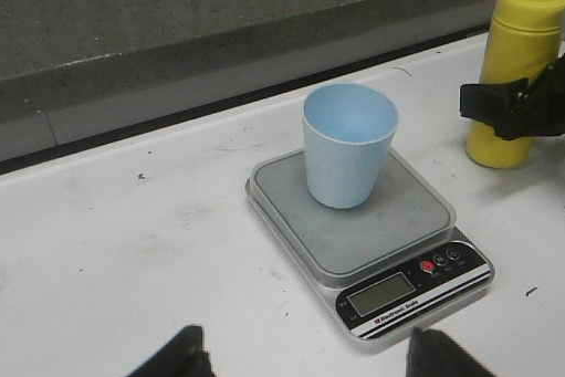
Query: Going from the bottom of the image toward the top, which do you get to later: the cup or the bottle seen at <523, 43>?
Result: The bottle
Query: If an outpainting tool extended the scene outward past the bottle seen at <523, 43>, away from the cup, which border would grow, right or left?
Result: Right
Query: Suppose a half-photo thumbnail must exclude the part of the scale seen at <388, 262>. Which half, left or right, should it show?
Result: Left
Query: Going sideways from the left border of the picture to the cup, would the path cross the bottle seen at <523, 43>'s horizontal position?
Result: No
